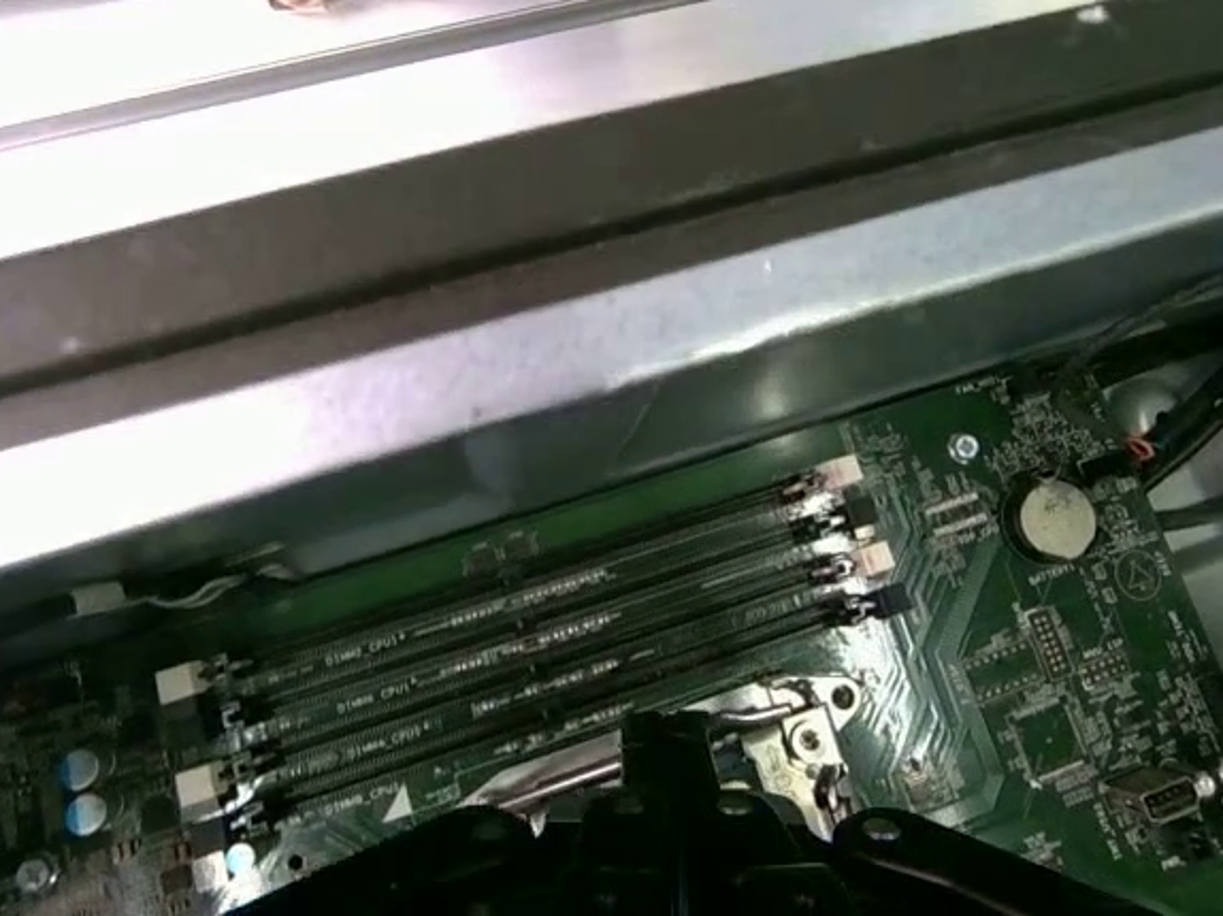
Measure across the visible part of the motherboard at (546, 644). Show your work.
Real size ≈ 26.6 cm
Endpoints: (109, 644), (1209, 644)
Size in the image = 1209 − 109 = 1100 px
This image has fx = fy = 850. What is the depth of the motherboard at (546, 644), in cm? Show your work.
Distance = focal length × real size / size in the image = 850 × 26.6 / 1100 = 20.6 cm
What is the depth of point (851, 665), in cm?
20.2
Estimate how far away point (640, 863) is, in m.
0.095
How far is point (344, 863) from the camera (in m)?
0.096
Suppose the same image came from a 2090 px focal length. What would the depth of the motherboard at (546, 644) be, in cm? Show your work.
Distance = focal length × real size / size in the image = 2090 × 26.6 / 1100 = 50.5 cm
